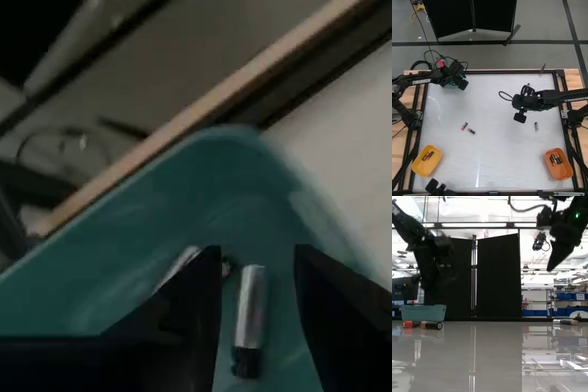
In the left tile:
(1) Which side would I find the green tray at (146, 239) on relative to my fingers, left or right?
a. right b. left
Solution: b. left
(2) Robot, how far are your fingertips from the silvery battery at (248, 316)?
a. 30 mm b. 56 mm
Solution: b. 56 mm
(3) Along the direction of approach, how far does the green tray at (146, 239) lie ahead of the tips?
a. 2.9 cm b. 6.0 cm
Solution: b. 6.0 cm
